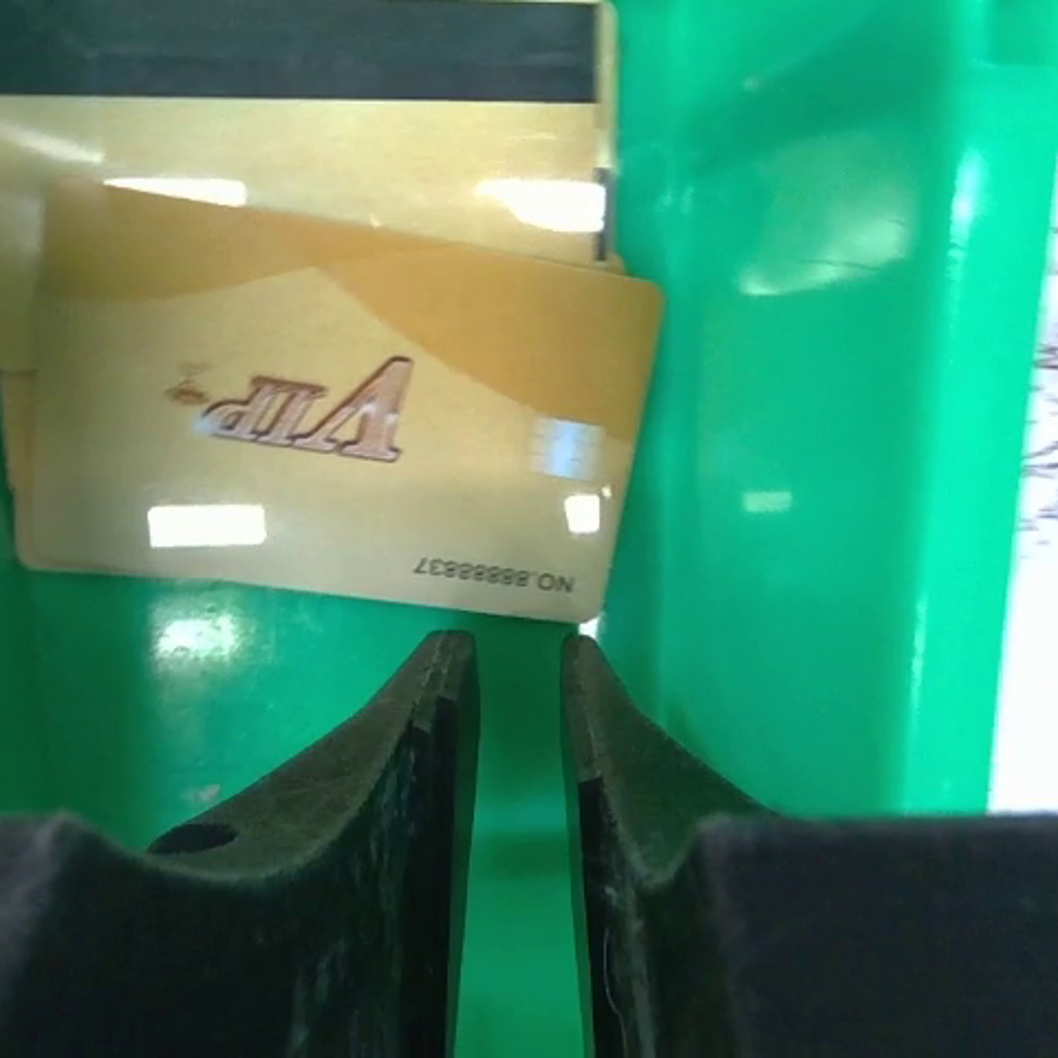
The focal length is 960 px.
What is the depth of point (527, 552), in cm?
15.2
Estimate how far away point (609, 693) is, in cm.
11.5
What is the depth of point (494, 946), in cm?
17.5
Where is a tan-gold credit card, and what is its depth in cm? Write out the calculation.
Location: (340, 395)
Endpoints: (38, 371), (633, 445)
Apparent span = √((633 - 38)² + (445 - 371)²) = 600 px
Real span ≈ 9.4 cm
Distance = focal length × real span / apparent span = 960 × 9.4 / 600 = 15.0 cm
